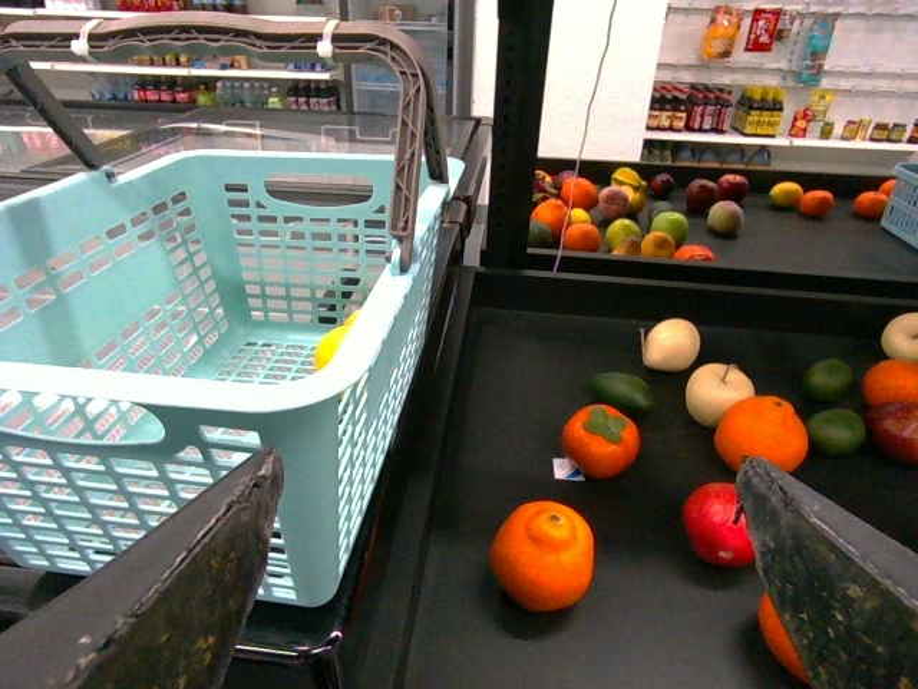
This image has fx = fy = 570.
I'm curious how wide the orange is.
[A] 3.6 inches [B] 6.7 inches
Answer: [A]
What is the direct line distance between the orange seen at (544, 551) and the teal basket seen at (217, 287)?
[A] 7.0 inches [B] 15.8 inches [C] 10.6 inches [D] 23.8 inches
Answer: [B]
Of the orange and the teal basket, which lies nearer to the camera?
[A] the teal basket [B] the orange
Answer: [B]
